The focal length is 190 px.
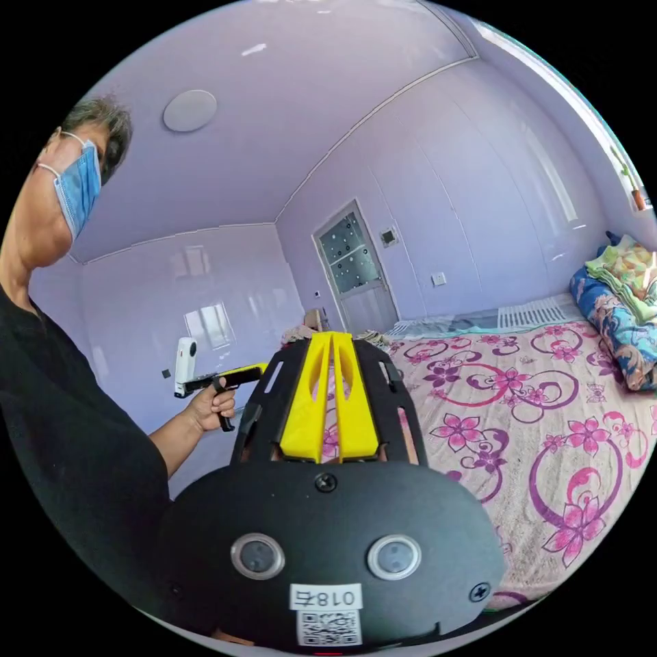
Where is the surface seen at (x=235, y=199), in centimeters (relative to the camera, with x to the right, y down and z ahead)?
(-130.5, -185.3, 208.1)

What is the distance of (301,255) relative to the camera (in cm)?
279.6

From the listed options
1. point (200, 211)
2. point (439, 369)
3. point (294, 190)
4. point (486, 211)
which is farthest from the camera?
point (294, 190)

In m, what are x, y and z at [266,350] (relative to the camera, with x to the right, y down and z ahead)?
(-0.969, 0.228, 2.807)

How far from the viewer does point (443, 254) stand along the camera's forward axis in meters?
1.367

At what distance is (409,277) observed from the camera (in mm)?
1686

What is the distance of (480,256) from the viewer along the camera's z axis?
44.78 inches

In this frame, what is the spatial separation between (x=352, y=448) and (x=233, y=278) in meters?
3.089

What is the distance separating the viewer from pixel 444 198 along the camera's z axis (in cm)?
115.6

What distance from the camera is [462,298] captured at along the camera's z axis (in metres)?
1.359

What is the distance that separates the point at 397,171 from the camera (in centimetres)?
131.6

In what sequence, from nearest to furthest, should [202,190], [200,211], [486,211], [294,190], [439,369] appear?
[439,369] < [486,211] < [202,190] < [200,211] < [294,190]

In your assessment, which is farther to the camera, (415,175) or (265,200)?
(265,200)

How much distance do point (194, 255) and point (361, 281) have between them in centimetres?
244.7

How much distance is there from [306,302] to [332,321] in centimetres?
64.2

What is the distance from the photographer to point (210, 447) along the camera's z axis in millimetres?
1691

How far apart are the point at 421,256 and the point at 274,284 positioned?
2.253 meters

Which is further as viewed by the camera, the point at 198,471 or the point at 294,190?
the point at 294,190

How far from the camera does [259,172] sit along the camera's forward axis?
1.750 m

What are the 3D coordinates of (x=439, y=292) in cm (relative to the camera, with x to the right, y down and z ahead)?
(95.2, -36.9, 151.2)

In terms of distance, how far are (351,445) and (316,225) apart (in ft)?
9.016

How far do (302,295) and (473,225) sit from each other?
8.416 ft
